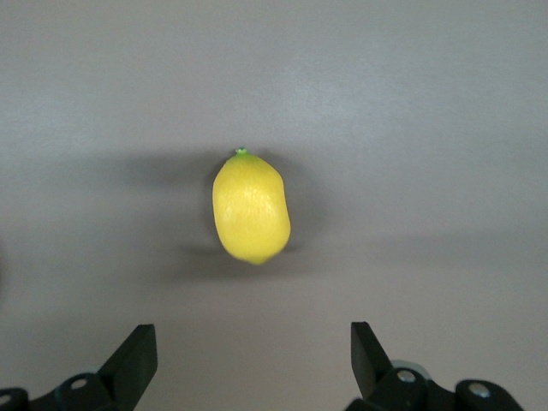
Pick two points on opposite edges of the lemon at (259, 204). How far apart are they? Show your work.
Actual span ~ 5.7 cm
Edges: (213, 212), (286, 200)
Span in the image = sqrt((286 - 213)**2 + (212 - 200)**2) = 74 px
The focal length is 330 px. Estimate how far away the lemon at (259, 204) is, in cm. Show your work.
Distance = focal length * actual span / span in the image = 330 * 5.7 / 74 = 25.4 cm
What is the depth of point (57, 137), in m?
0.29
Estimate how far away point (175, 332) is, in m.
0.33
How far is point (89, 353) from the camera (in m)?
0.34
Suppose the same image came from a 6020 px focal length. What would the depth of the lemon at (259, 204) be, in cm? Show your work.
Distance = focal length * actual span / span in the image = 6020 * 5.7 / 74 = 463.7 cm
